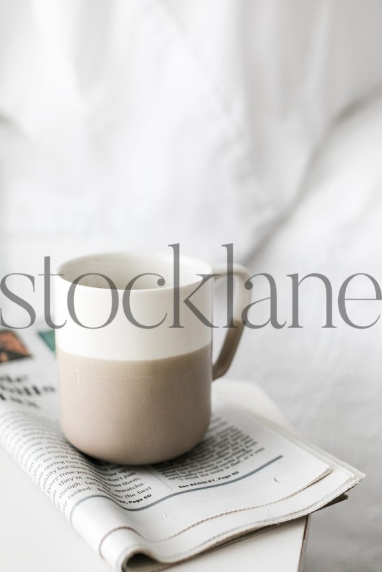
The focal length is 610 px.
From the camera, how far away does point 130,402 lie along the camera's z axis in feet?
1.26

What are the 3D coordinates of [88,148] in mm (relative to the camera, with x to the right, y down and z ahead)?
(-122, -163, 720)

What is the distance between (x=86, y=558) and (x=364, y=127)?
53 centimetres

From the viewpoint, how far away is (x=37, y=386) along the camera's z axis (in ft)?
1.73

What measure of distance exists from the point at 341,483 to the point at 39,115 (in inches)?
22.1

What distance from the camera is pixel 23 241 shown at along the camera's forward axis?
2.56 feet

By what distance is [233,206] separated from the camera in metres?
0.66

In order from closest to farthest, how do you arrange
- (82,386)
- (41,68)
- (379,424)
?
(82,386)
(379,424)
(41,68)

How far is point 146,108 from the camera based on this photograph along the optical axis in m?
0.69

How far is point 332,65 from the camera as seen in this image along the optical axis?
644 millimetres

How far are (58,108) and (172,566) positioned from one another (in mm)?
560

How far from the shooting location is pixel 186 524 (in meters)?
0.34

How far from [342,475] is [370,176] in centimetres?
35

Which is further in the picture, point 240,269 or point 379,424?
point 379,424

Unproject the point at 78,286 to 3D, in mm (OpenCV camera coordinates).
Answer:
(-69, 1, 376)

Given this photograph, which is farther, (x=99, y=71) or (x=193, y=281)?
(x=99, y=71)

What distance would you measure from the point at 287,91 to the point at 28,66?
1.06ft

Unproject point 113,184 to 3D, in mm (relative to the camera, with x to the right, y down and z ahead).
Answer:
(-92, -119, 715)

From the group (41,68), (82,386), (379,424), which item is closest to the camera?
(82,386)

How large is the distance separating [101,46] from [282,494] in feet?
1.75

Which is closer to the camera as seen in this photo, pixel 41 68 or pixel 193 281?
pixel 193 281

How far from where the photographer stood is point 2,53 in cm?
75

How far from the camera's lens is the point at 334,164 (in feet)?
2.16
